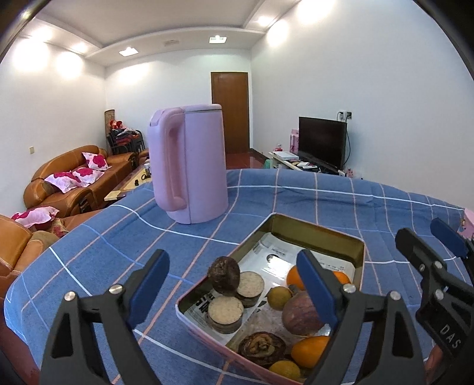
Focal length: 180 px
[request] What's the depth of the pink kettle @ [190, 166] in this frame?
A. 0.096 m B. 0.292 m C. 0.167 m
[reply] B.
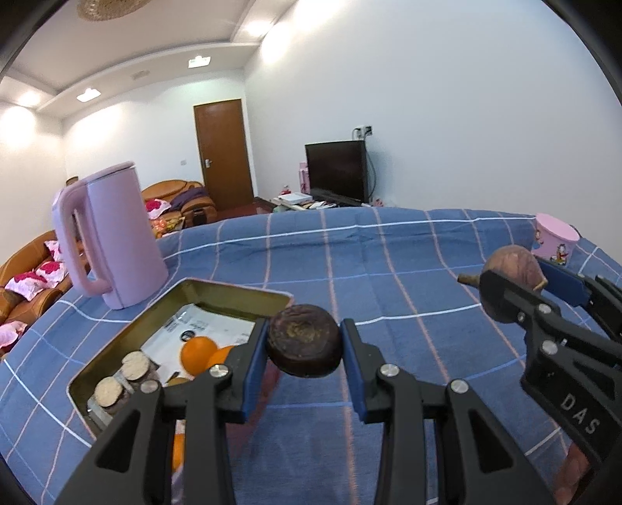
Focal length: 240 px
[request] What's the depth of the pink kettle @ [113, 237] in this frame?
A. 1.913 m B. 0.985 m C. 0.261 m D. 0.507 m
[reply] C.
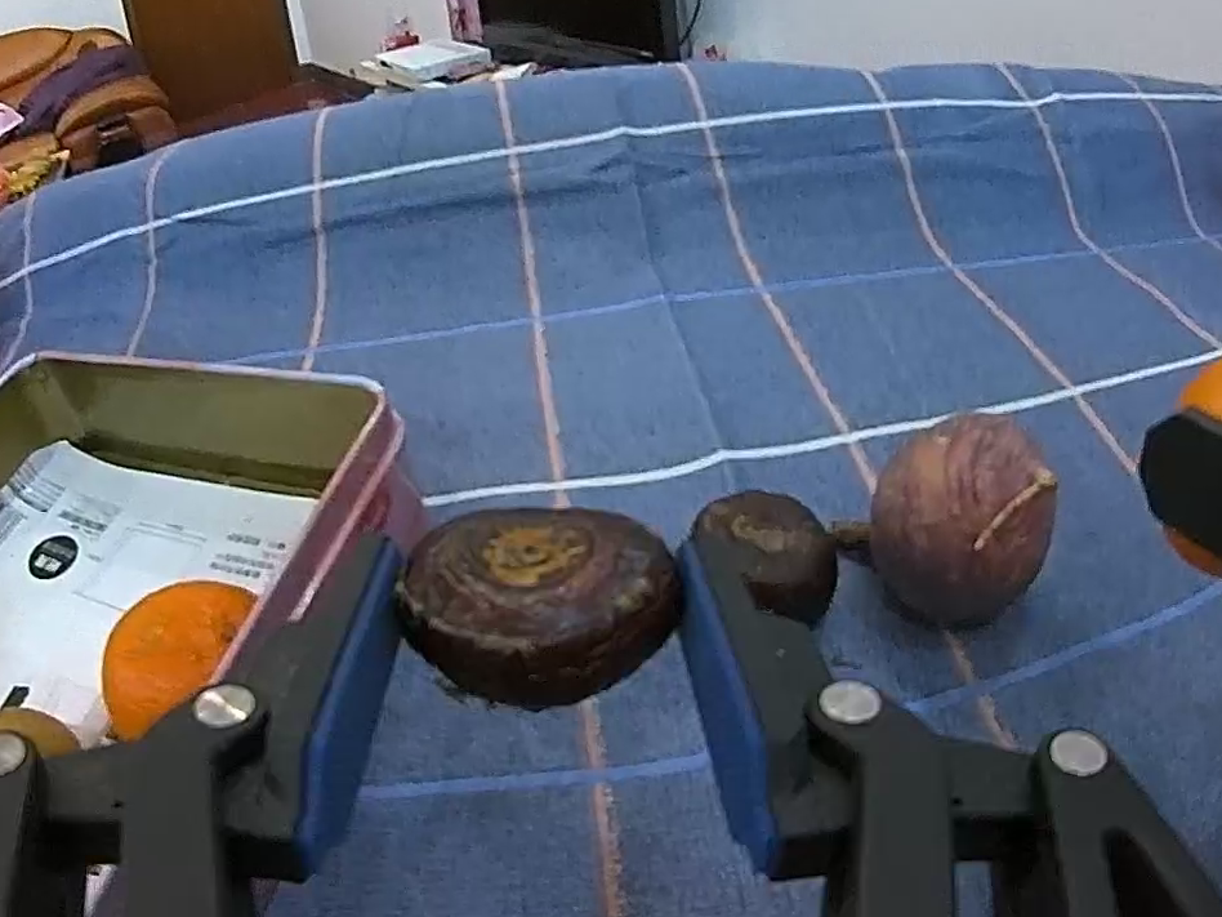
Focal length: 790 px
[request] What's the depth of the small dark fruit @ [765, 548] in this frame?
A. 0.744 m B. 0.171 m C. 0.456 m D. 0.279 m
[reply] B.
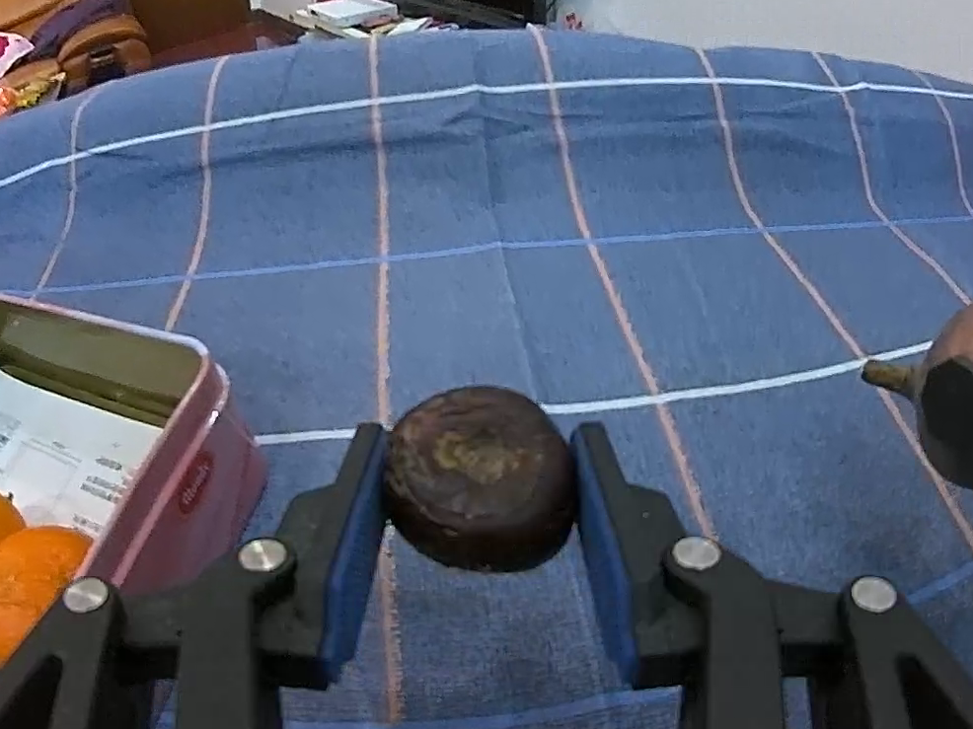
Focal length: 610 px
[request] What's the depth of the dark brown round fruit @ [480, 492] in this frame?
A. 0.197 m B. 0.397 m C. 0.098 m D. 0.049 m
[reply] C.
